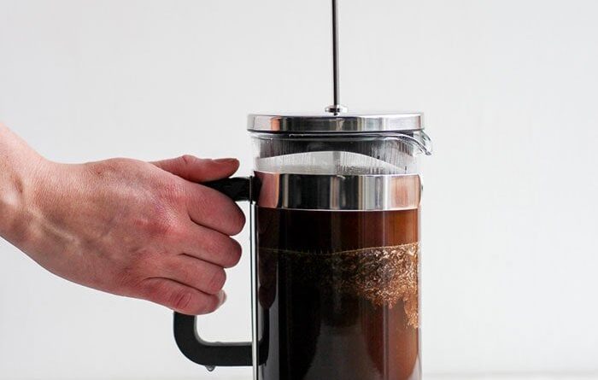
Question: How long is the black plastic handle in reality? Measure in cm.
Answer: 12.5 cm or so.

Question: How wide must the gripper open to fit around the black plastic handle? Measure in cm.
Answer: Close to 5.2 cm.

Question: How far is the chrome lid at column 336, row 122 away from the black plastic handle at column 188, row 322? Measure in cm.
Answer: Estimated: 18.5 cm.

